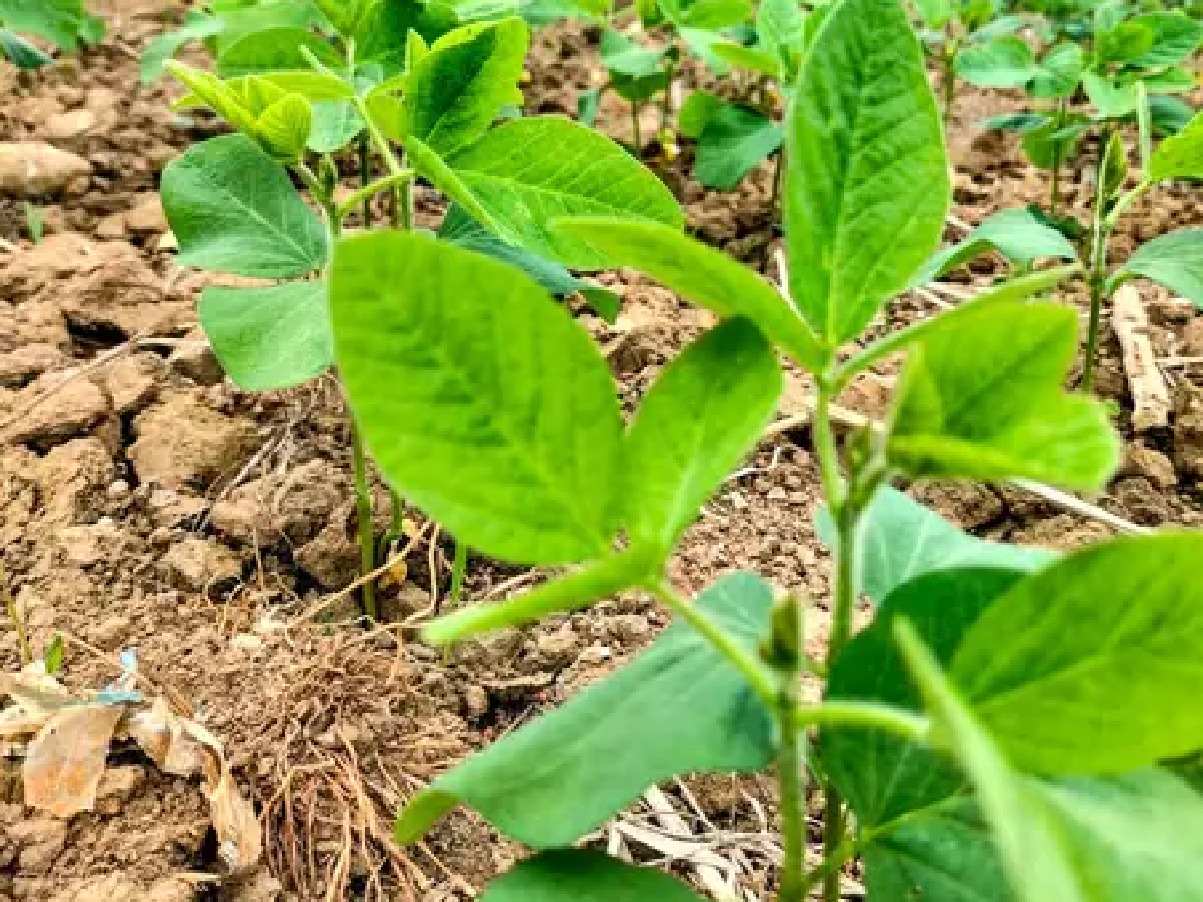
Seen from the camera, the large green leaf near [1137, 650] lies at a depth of twenty-eight centimetres.
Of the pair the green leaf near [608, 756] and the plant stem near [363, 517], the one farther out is the plant stem.
